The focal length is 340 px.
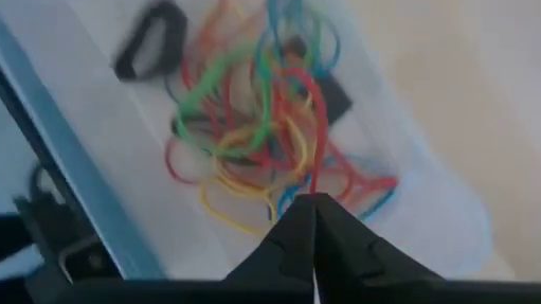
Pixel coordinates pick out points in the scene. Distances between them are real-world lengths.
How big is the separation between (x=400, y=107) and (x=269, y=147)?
8.1 centimetres

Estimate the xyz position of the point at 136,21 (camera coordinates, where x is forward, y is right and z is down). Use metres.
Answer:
(0.218, -0.084, -0.082)

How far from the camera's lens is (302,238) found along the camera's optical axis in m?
0.074

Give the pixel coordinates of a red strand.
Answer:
[318, 160]

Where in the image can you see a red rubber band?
(321, 130)

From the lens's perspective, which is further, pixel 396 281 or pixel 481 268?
pixel 481 268

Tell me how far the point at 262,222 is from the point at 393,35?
0.137 m

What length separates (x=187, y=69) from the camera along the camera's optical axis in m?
0.215

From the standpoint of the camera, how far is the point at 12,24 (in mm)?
229

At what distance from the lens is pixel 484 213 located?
0.649 feet

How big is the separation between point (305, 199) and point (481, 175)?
0.487 ft

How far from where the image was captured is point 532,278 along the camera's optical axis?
7.75 inches

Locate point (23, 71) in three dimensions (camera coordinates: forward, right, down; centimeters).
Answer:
(22.9, -16.3, -5.3)

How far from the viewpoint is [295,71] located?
20.6cm

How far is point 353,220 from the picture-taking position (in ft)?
0.275

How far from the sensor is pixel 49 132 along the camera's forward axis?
228 millimetres

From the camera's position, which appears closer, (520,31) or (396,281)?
(396,281)

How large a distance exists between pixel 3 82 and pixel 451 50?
28.3cm
